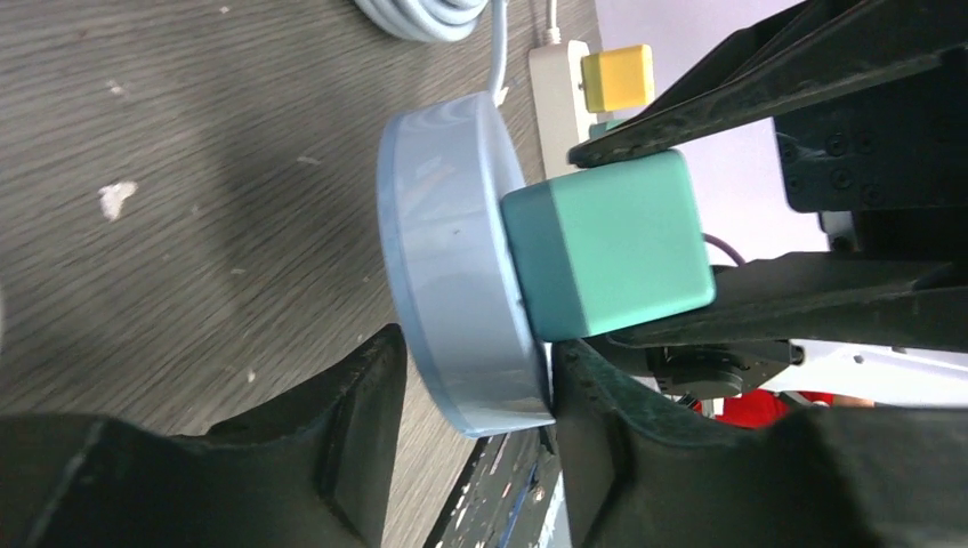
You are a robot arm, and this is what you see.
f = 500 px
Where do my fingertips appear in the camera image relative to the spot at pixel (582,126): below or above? Below
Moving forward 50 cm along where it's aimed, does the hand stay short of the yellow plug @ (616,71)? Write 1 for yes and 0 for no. 0
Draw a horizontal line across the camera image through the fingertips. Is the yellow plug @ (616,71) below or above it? Above
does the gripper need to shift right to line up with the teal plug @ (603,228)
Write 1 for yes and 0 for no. 1
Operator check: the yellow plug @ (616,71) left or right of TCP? Right
